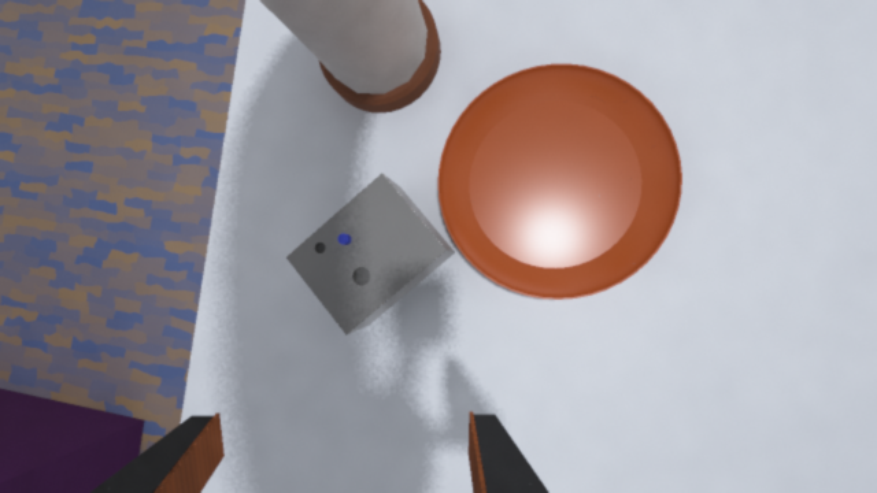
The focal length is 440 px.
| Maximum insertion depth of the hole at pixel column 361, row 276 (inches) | 0.2in |
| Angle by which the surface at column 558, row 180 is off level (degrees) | 0° |
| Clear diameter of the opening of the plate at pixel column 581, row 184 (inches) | 6.2in |
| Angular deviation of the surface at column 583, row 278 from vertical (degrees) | 64° |
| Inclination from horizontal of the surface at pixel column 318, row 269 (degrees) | 0° |
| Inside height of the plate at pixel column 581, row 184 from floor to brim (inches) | 0.5in |
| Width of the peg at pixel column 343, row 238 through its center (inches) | 0.3in |
